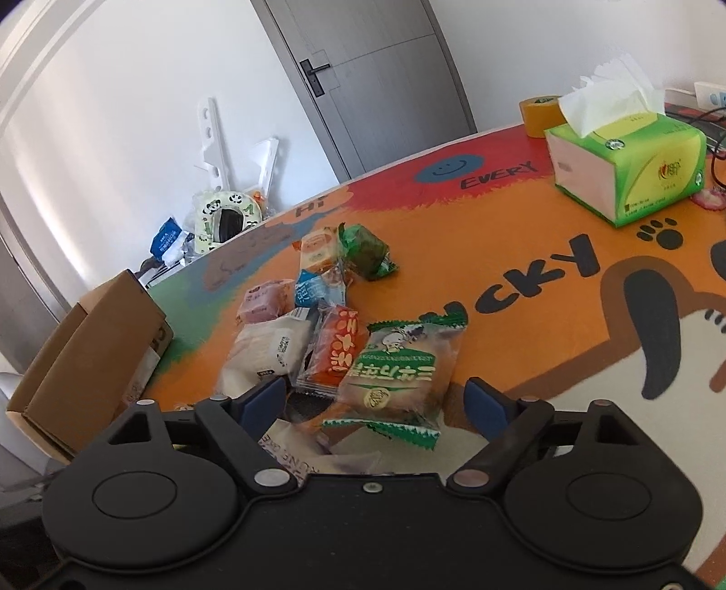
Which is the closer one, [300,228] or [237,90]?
[300,228]

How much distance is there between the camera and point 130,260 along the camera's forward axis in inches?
77.21

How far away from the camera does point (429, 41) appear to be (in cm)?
142.1

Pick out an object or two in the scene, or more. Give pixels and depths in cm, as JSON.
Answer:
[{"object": "green-edged cake packet", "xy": [396, 371], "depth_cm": 16.2}, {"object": "worktop", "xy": [521, 272], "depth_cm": 21.1}, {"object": "bench", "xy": [521, 236], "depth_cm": 24.0}, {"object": "dark lever handle", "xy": [313, 75], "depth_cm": 148.7}]

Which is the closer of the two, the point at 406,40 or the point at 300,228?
the point at 300,228

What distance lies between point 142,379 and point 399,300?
10.68 inches

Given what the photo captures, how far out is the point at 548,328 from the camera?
6.65 inches

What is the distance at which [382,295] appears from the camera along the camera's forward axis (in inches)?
9.94

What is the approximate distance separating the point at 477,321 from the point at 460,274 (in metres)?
0.05

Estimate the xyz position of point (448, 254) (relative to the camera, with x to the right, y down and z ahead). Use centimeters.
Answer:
(5.9, -3.6, 26.0)

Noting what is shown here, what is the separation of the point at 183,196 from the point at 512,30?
6.266 feet

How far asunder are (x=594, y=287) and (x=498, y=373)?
0.08 metres

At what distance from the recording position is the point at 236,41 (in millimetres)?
1301

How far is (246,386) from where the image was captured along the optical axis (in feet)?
0.58

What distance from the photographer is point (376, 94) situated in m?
1.58

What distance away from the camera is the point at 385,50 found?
1438mm

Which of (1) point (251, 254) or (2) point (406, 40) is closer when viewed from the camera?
(1) point (251, 254)

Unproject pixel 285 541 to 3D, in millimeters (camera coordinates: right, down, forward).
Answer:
(-13, 37, 41)
